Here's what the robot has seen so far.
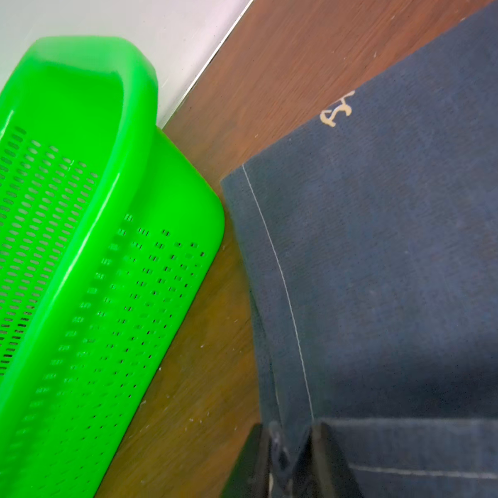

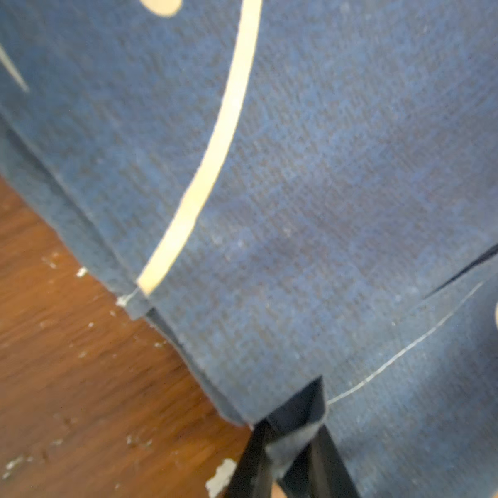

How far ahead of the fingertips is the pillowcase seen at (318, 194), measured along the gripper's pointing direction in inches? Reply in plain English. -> Estimated 0.7 inches.
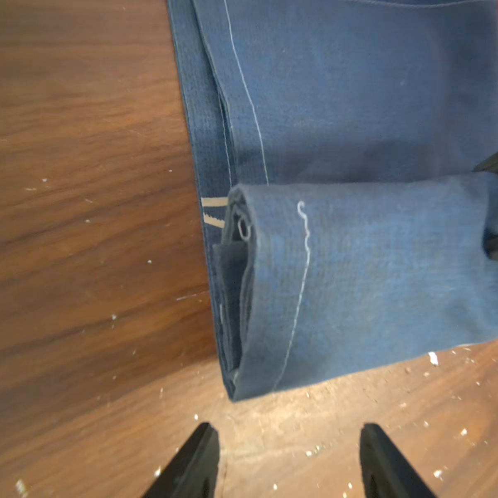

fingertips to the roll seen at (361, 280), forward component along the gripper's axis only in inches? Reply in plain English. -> Roughly 1.2 inches.
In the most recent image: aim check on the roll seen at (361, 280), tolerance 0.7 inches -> no
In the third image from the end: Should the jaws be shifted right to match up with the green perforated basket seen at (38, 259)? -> no
